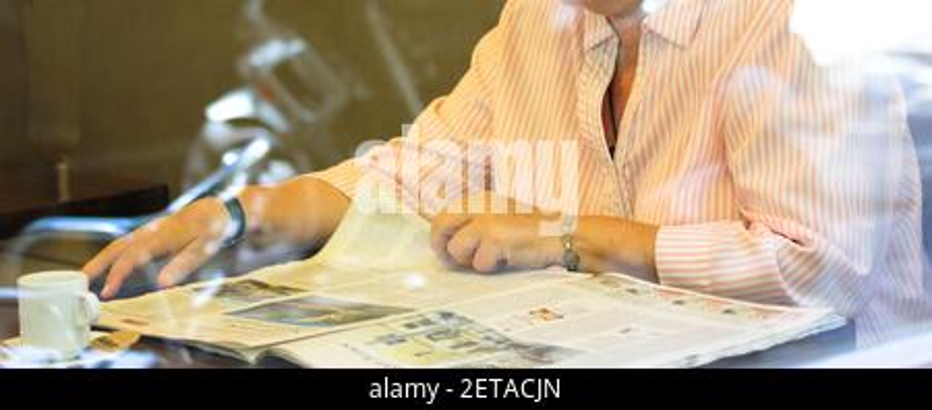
<question>If I drew a straight line from the newspaper near (x=454, y=313) to the white coffee cup near (x=56, y=313), how long would it be? In feet, please. No need to be exact.</question>
<answer>about 1ft</answer>
<question>At what distance from the camera does the newspaper near (x=454, y=313) appear? In feet, please. No need to be exact.</question>
<answer>about 5ft</answer>
<question>Depth of the white coffee cup near (x=56, y=313) from the viewer? In feet, please. No need to be exact.</question>
<answer>about 5ft</answer>
<question>What's the straight distance from the surface at (x=373, y=25) over to the surface at (x=827, y=17)? In feet, please. No need to be exact.</question>
<answer>about 1ft</answer>
